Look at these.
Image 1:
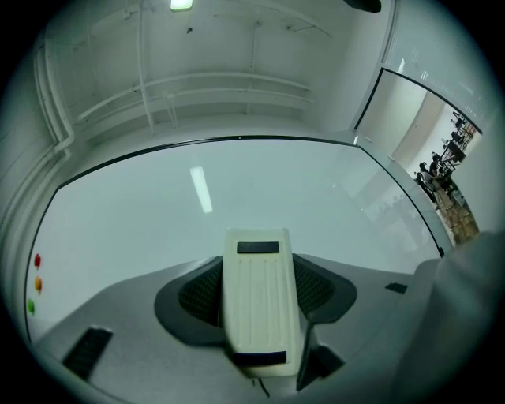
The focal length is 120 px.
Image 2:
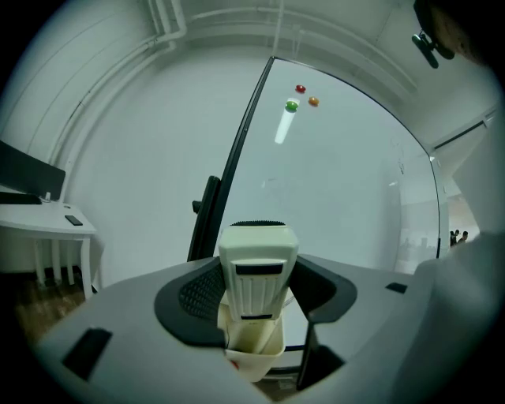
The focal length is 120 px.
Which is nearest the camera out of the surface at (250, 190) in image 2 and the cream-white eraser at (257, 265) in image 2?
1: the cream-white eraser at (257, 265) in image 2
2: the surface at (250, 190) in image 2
1

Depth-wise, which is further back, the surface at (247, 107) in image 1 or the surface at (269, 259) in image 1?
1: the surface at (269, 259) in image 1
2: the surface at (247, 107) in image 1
2

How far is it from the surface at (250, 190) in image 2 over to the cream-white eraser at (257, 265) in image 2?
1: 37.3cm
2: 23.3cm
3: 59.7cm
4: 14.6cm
4

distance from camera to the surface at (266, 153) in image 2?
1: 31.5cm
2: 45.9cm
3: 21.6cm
3

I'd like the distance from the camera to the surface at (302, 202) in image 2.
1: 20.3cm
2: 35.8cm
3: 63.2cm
1

